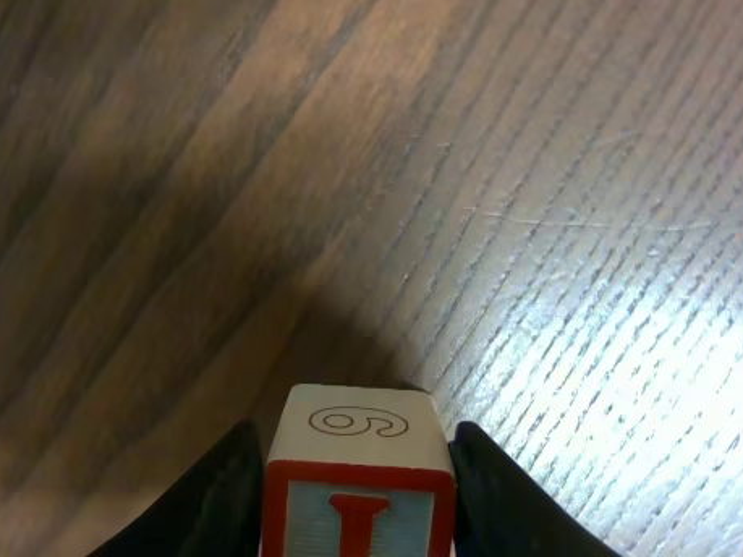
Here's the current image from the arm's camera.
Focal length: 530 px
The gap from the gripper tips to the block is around 0.017 metres.
